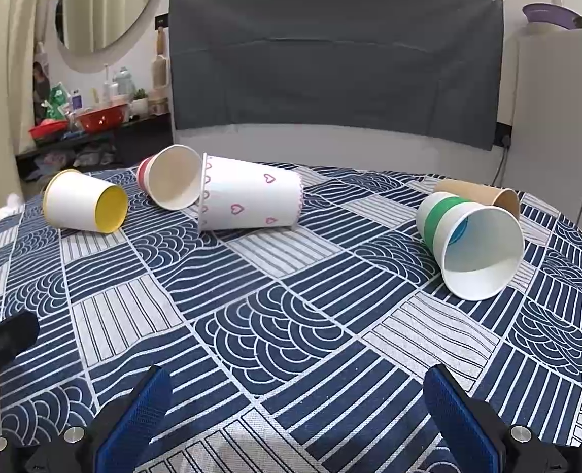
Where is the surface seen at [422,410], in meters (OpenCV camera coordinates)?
(0.067, 0.085, 0.128)

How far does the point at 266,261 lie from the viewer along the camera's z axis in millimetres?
252

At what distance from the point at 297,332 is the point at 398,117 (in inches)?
38.40

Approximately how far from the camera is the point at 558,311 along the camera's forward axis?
0.630 feet

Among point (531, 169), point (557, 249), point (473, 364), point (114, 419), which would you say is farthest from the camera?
point (531, 169)

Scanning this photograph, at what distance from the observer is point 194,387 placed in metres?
0.142

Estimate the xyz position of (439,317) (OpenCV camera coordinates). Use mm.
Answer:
(102, 53, 192)

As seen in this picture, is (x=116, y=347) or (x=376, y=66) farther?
(x=376, y=66)

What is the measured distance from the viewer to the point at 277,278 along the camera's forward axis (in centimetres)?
23.0

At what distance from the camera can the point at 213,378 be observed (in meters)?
0.148

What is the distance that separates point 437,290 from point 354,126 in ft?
2.927

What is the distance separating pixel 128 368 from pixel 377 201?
330 mm

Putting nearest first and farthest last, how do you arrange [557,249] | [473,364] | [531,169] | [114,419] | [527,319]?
[114,419], [473,364], [527,319], [557,249], [531,169]

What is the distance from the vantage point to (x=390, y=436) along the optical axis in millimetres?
117

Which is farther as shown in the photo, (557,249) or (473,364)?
(557,249)

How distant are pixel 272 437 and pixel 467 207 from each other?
0.635 ft

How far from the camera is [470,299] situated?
0.207 metres

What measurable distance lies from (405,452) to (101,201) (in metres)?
0.338

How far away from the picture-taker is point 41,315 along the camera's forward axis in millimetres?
181

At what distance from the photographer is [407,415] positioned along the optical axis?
0.415 feet

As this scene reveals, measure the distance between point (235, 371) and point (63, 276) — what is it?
0.202m

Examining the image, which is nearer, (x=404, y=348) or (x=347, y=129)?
(x=404, y=348)

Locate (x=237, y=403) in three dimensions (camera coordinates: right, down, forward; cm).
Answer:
(-2.7, 8.0, 13.5)
